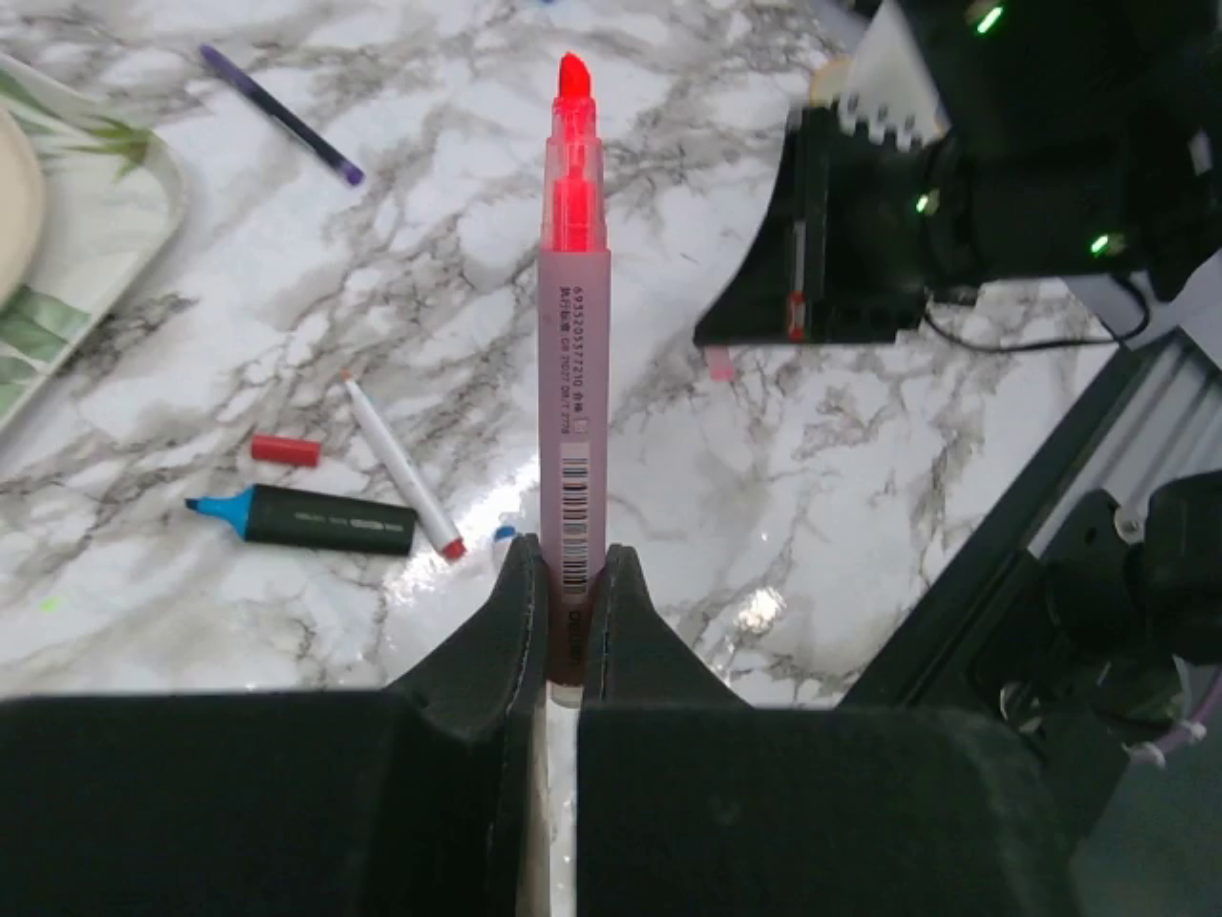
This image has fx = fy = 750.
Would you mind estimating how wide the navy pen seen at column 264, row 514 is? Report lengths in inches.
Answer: 1.0 in.
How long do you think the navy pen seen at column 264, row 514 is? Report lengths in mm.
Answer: 99 mm.
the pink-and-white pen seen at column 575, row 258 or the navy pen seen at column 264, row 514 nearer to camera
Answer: The pink-and-white pen.
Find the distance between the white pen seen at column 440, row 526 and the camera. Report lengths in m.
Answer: 0.364 m.
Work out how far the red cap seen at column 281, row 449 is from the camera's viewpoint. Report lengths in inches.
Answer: 13.9 in.
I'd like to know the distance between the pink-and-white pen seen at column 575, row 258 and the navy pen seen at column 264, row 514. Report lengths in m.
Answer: 0.276 m.
